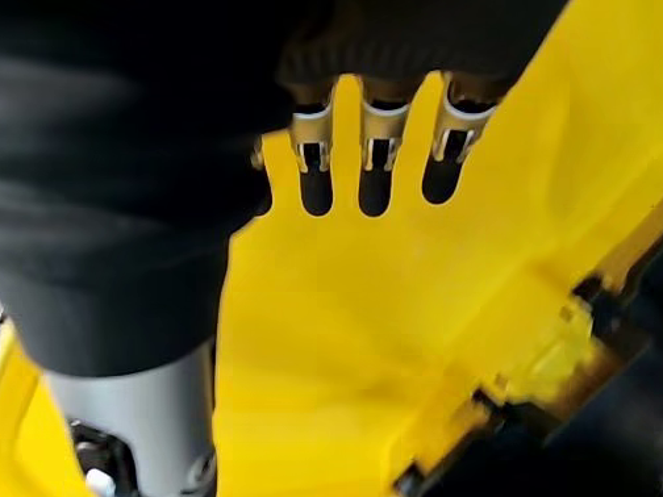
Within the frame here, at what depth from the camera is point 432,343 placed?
0.963 feet

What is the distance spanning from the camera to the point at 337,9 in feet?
0.189

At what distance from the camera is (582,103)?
0.780 ft

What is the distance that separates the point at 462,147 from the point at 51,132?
0.130 metres

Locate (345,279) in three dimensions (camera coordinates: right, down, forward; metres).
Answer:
(0.008, 0.018, 0.238)

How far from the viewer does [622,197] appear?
0.919ft

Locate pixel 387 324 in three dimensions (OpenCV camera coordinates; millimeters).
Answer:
(37, 50, 271)

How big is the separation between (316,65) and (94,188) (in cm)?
3.9

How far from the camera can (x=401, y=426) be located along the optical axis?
0.311 meters

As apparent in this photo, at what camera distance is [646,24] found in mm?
228

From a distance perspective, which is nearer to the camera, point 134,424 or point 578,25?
point 134,424

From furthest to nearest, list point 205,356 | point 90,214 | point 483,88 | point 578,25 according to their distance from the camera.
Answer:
1. point 578,25
2. point 483,88
3. point 205,356
4. point 90,214

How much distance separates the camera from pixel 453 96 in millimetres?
122

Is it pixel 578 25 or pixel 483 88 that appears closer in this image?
pixel 483 88

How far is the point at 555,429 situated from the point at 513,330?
0.074 meters

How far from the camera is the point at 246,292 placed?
0.214 m

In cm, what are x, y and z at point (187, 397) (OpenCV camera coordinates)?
(-2.5, 2.6, 6.7)

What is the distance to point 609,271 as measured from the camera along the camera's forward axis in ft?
0.912

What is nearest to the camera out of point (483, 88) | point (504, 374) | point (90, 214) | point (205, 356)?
point (90, 214)

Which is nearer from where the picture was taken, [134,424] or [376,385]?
[134,424]

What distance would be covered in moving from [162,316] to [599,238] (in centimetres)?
30.1

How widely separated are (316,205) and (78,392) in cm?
12.9

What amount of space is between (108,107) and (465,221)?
232mm
